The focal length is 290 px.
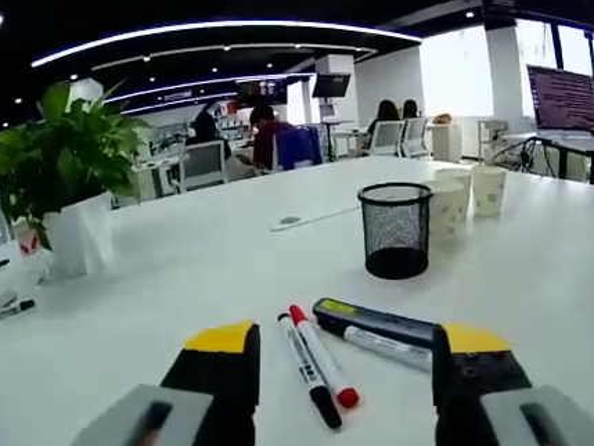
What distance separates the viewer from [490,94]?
12.207ft

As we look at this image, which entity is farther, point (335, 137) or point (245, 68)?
point (245, 68)

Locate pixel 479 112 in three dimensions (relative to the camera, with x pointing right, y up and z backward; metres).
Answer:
(3.075, 1.857, -3.997)

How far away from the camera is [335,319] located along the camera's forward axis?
0.258 m

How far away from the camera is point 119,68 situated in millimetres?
4308

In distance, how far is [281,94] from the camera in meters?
3.400

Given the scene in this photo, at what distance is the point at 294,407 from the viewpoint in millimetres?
183

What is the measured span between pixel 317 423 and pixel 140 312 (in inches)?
10.15

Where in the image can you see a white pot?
[82,237]

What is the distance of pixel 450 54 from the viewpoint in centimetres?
412.6

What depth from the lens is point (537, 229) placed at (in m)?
0.357

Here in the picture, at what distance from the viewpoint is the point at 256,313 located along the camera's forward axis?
302 mm

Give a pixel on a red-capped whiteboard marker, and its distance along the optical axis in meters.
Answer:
(323, 356), 0.213 meters

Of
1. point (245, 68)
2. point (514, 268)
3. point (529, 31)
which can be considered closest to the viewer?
point (514, 268)

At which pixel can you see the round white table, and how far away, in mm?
[542,265], 269 mm

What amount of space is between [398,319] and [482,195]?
0.326 metres

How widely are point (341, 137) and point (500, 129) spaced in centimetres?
270.9

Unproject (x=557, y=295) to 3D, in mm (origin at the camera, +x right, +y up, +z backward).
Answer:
(272, -87, -212)

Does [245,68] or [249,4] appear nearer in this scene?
[249,4]

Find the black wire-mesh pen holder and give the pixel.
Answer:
(395,229)

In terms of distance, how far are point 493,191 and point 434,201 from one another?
0.545ft

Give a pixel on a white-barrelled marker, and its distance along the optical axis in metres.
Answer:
(387, 346), 0.212 metres
